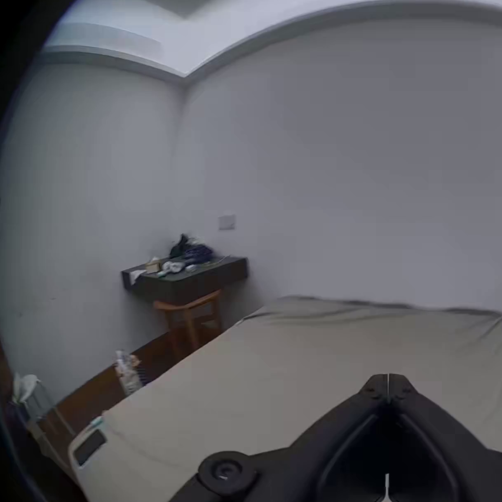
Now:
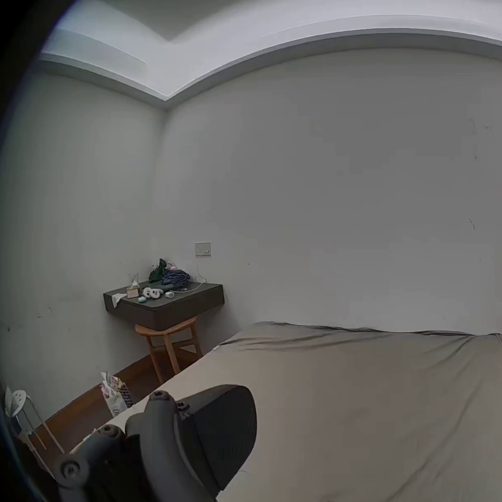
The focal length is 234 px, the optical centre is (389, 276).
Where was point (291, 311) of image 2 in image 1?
[318, 285]
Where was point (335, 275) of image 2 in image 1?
[366, 248]
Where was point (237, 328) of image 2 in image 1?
[261, 302]
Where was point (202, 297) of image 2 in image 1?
[225, 271]
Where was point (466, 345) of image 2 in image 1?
[498, 325]
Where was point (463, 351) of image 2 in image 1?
[496, 331]
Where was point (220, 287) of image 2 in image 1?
[244, 260]
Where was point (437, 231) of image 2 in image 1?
[472, 205]
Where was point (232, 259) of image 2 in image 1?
[257, 232]
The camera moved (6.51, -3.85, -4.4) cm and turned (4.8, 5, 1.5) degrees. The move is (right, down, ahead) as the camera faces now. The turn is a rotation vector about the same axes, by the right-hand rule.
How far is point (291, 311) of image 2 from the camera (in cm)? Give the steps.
Match in image 1: (318, 285)
Lens distortion: too large to triangulate
Depth: about 136.2 cm
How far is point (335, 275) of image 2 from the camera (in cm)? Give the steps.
Match in image 1: (366, 248)
Lens distortion: small
Without the rotation = (366, 248) rotated by (-4.8, -5, -1.5) degrees = (345, 268)
Shift in x = 345 - 335 = 10 px
Pixels from centre = 345 - 389 = -44 px
Depth = (focal length * move right - pixels from centre * move ahead) / shift = (234 * 6.51 - (-44) * (-4.4)) / 10 = (1523.34 - 193.6) / 10 = 1329.74 / 10 = 133.0 cm
